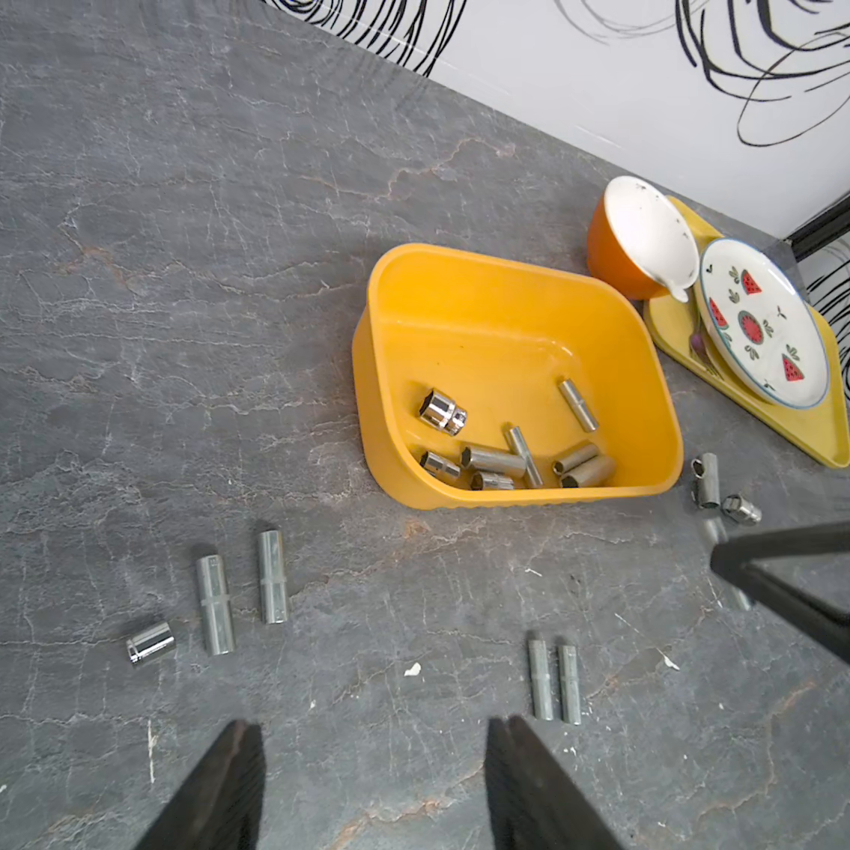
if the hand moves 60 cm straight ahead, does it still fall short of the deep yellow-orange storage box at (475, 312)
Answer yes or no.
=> No.
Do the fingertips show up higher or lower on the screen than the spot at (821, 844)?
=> Higher.
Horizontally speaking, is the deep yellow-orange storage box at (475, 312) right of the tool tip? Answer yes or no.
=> Yes.
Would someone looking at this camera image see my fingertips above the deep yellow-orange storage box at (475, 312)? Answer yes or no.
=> No.
